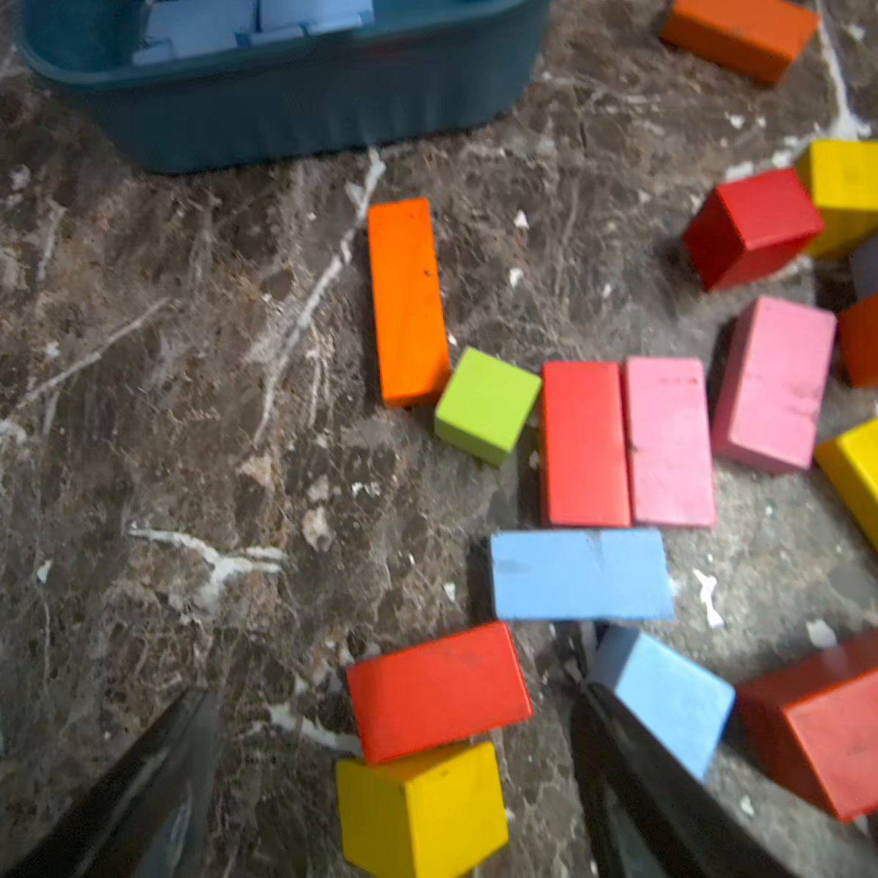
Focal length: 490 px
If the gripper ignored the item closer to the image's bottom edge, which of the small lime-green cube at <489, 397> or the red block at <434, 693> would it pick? the small lime-green cube
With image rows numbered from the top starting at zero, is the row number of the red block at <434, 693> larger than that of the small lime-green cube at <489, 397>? yes
